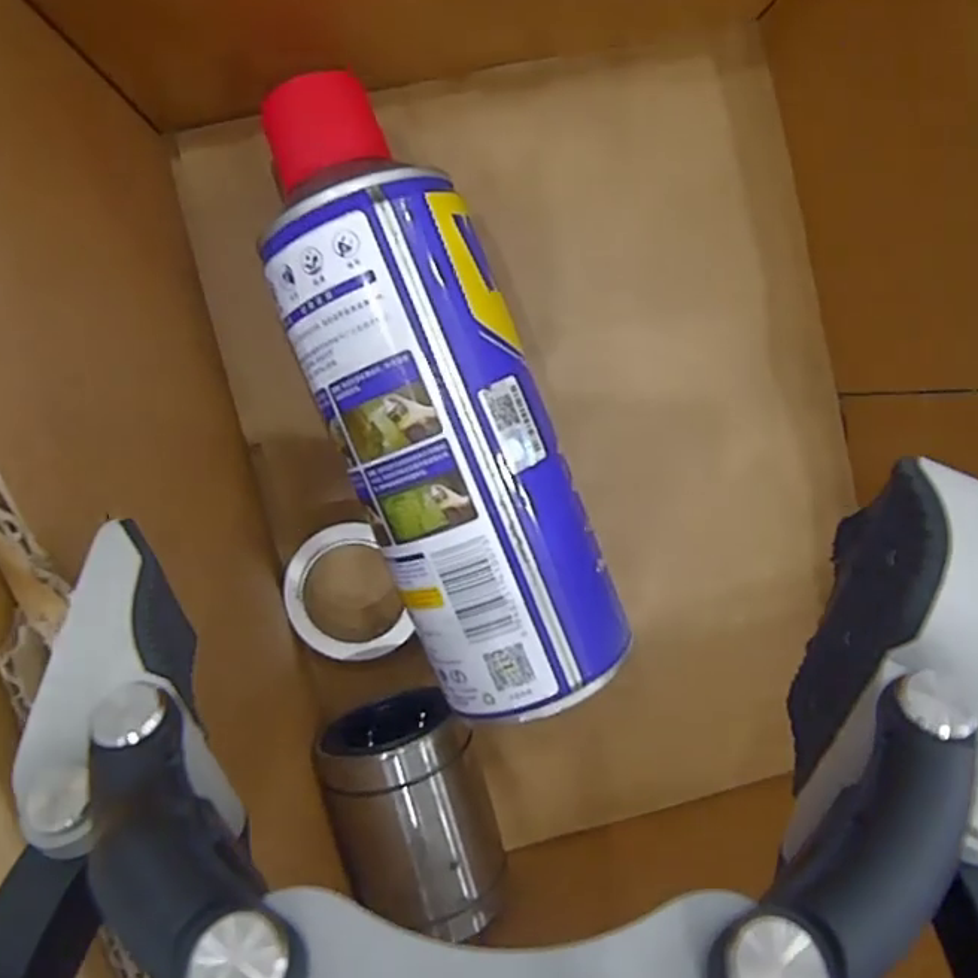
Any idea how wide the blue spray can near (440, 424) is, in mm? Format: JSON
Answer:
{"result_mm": 59}
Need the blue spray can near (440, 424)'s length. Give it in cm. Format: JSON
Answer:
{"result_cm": 19.4}
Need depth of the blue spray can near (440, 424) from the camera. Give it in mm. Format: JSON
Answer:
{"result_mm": 194}
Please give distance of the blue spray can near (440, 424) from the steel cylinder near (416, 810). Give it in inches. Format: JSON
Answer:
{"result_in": 4.7}
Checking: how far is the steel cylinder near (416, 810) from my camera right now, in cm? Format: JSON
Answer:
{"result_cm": 21.8}
